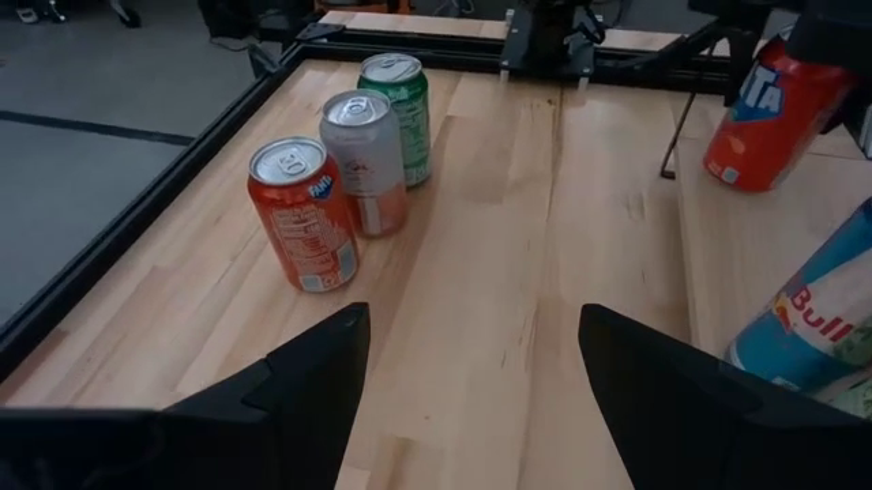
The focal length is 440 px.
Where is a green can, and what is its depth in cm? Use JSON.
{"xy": [391, 74], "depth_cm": 38.0}
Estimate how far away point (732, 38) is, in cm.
31.8
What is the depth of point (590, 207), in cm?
44.3
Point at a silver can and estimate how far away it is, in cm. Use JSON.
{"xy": [359, 121], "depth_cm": 33.8}
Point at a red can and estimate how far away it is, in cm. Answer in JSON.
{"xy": [294, 185], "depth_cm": 29.4}
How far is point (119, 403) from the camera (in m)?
0.317
